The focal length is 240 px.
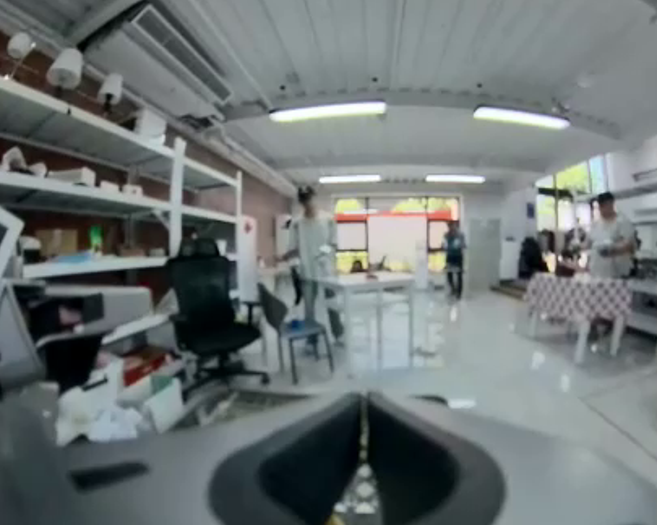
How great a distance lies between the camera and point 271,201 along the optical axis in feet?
17.27

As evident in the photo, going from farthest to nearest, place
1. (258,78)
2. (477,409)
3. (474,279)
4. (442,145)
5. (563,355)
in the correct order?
1. (474,279)
2. (442,145)
3. (258,78)
4. (563,355)
5. (477,409)

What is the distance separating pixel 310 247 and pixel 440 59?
2248mm

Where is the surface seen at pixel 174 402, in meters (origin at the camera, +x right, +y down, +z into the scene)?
(-1.033, 0.891, 1.349)

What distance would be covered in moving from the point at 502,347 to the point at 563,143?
11.593ft

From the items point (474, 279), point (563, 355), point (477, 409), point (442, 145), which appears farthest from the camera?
point (474, 279)

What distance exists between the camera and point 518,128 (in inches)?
104.01

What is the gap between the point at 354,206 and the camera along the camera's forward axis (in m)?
5.33

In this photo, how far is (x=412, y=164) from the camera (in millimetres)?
4147

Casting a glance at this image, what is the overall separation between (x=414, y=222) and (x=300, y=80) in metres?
3.76

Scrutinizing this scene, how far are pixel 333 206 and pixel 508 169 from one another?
3.71 meters

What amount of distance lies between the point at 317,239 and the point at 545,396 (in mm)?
2303

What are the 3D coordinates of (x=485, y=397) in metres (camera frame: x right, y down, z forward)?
(1.030, 0.915, 1.276)

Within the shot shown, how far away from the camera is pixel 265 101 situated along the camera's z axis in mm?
2260

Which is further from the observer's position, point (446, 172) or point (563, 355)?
point (446, 172)

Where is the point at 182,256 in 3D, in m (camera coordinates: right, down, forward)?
(-1.140, -0.050, 1.796)

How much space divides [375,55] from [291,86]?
100.4 centimetres

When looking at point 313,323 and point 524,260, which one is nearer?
point 313,323

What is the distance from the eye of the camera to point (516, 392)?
48.78 inches

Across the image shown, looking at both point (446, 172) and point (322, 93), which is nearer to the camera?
point (322, 93)

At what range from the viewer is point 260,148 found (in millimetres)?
4077

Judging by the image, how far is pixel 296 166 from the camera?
15.052 feet

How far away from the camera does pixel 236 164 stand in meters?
3.78
